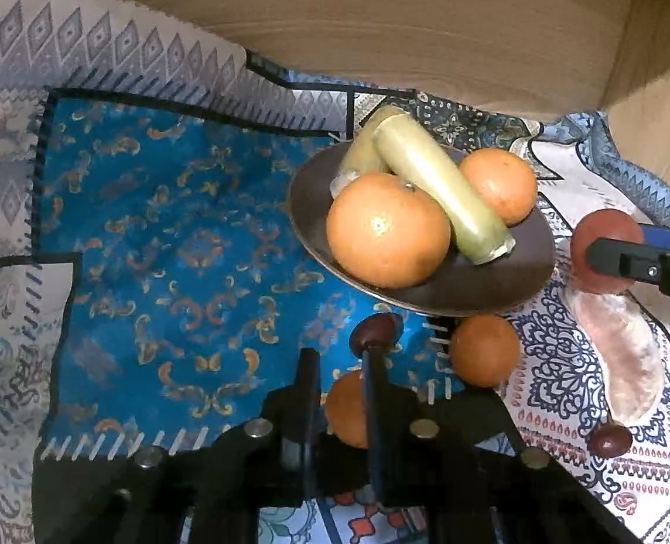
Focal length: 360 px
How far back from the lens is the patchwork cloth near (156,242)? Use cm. 22 cm.
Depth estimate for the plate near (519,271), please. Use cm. 22 cm.
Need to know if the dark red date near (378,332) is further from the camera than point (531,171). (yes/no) No.
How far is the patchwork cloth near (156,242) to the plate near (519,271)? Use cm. 24 cm.
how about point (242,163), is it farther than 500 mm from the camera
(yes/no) No.
